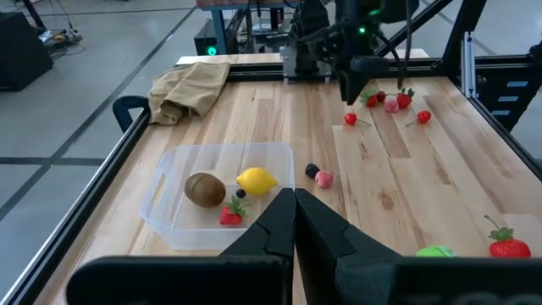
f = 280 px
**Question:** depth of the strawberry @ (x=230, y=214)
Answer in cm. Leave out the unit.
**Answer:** 41.3

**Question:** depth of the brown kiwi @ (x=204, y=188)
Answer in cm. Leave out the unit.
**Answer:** 40.5

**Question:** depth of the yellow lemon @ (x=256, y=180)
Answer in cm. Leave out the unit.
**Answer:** 42.4

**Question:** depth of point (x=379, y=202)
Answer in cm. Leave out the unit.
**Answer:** 42.3

